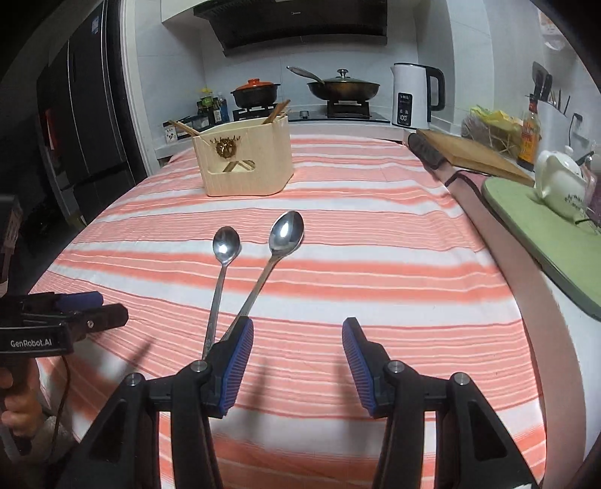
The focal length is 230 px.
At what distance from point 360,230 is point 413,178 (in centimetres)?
22.2

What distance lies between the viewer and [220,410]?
0.06 meters

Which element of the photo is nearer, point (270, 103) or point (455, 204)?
point (455, 204)

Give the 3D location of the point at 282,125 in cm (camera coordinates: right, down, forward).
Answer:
(-2.5, -23.9, 36.1)

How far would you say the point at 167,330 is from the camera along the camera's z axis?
19.2 centimetres

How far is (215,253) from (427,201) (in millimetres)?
323

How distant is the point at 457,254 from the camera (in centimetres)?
22.5

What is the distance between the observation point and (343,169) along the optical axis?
0.45 meters

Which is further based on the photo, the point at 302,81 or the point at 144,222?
the point at 302,81

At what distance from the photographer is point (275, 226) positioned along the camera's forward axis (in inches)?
10.88

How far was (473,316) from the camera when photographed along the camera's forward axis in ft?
0.54

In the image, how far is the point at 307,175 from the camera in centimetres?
44.2

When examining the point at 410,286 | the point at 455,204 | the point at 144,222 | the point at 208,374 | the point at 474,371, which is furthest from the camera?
the point at 144,222

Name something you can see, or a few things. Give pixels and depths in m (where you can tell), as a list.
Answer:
- clay pot (255,92): 0.830 m
- wok (344,88): 0.717 m
- white kettle (413,96): 0.537 m
- cutting board (473,154): 0.329 m
- teapot (560,184)
- green mat (545,233)

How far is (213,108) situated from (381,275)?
136.4 centimetres

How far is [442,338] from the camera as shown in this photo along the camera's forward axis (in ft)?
0.52

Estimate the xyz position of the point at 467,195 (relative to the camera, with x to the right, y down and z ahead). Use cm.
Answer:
(25.1, -9.4, 26.0)

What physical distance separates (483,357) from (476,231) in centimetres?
19.0
